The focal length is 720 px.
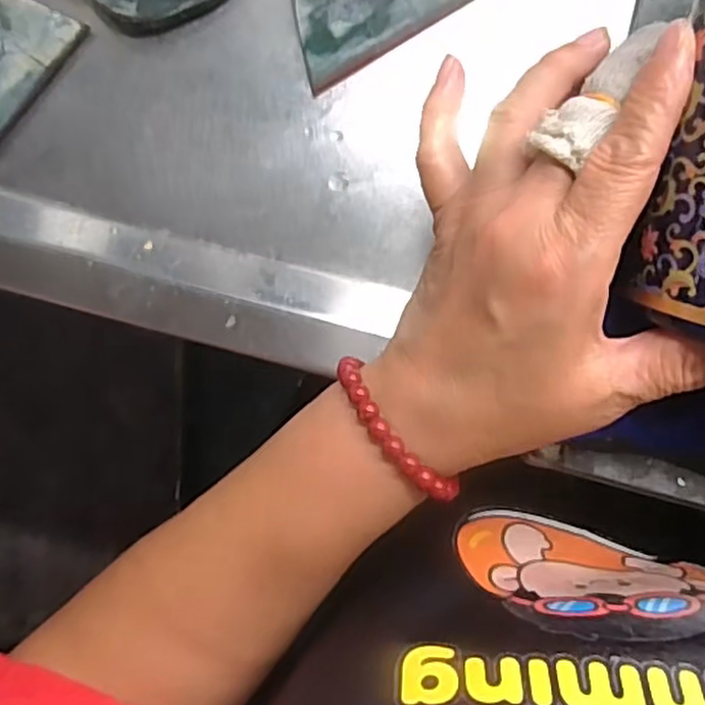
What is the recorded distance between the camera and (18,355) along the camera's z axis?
960 mm

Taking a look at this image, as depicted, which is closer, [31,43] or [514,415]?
[514,415]

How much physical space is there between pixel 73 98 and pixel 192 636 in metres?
0.25

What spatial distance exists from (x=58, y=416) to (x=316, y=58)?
79.5 cm

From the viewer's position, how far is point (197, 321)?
1.055 feet

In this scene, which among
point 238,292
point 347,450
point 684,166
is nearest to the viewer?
point 684,166

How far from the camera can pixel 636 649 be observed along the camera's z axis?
0.729 feet

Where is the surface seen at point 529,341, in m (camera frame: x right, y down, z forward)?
(0.054, -0.004, 0.216)

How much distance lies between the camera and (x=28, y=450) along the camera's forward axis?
3.232ft

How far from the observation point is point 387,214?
0.32m

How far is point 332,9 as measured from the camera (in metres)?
0.32

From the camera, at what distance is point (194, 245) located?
33.0cm

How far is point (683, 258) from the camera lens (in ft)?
0.68

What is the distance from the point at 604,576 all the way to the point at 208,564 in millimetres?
158

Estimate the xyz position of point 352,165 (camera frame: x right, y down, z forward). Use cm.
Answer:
(0.0, -8.4, 32.1)

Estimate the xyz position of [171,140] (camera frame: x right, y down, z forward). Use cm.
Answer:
(-8.3, -9.9, 33.6)

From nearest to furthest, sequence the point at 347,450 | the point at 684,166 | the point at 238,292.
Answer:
the point at 684,166
the point at 347,450
the point at 238,292

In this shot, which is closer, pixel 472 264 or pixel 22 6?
pixel 472 264

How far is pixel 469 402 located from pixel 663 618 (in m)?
0.10

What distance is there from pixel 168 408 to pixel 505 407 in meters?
0.81

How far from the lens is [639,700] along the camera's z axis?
20.7 centimetres

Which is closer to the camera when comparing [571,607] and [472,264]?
[472,264]

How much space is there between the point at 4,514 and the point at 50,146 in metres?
0.78
